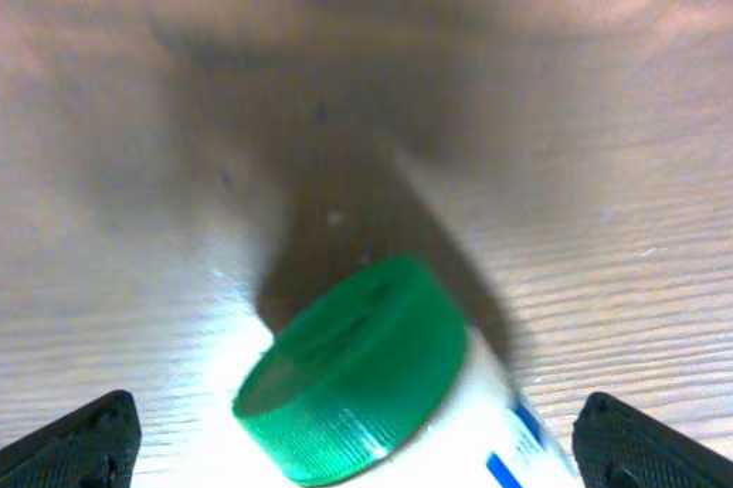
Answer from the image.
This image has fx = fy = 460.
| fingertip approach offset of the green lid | 0.9cm. |
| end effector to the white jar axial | 0.6cm. |
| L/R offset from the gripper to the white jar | Right: 0.8cm. |
